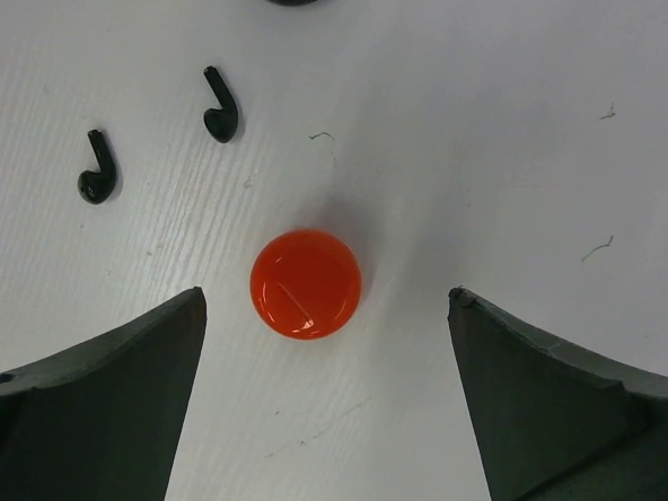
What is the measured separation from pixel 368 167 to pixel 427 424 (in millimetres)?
130

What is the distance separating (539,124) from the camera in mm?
190

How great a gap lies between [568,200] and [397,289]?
8.6cm

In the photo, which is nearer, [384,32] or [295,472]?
[384,32]

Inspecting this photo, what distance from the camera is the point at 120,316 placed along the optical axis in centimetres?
21.3

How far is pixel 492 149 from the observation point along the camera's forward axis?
0.633 feet

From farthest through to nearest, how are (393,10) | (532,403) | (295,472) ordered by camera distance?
(295,472)
(393,10)
(532,403)

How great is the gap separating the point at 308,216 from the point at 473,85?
9.1 centimetres

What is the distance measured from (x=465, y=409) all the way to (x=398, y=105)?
0.15 metres

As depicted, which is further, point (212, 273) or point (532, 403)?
point (212, 273)

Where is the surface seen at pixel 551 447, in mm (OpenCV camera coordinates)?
(40, 37, 82)

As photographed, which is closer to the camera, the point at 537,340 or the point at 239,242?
the point at 537,340

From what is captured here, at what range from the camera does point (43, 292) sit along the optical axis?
0.21 m

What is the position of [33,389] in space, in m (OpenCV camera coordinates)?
(-0.046, 0.021, 0.066)

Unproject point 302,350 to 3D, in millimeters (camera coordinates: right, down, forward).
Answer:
(-15, 48, 214)

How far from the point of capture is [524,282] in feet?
0.67

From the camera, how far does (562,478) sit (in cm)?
7.8

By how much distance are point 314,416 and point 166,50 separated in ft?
0.60

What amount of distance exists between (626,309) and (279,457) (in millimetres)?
185

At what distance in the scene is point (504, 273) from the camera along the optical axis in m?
0.20

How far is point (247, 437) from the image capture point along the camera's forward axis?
0.22 meters

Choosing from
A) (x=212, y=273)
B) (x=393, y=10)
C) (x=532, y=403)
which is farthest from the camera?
(x=212, y=273)

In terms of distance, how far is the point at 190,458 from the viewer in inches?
8.97
